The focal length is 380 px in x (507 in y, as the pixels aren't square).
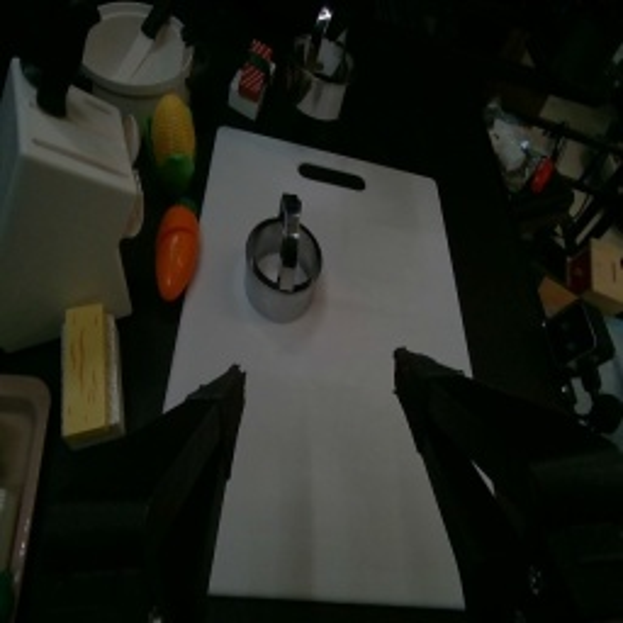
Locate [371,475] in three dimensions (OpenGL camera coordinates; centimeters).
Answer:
(4.0, -8.3, -26.1)

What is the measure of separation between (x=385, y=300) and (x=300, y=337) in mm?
80

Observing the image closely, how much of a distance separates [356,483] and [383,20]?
44.0cm

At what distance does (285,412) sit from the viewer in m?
0.266

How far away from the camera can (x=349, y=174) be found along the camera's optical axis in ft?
1.227

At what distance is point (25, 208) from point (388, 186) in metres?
0.294

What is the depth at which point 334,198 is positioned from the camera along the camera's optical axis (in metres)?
0.357

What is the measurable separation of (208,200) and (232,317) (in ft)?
0.292

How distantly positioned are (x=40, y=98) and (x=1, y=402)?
0.443 ft

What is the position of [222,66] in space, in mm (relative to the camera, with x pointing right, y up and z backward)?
(-95, 196, -400)

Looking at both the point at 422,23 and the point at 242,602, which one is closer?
the point at 242,602

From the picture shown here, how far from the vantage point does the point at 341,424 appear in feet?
0.889

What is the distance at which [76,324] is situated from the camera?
23.8cm

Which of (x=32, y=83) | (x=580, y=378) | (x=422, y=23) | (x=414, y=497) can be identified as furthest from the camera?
(x=422, y=23)

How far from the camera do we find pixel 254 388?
0.880 ft

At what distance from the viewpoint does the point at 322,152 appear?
378 mm

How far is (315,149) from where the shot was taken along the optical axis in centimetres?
37.8

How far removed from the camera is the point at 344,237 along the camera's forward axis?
341mm

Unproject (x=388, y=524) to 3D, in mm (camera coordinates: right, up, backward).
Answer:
(50, -104, -250)

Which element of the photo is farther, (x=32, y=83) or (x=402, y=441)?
(x=402, y=441)

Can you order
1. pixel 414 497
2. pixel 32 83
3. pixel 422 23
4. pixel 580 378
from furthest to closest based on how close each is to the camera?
1. pixel 422 23
2. pixel 580 378
3. pixel 414 497
4. pixel 32 83

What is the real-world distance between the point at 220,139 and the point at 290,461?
0.233 m

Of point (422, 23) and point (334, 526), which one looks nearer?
point (334, 526)
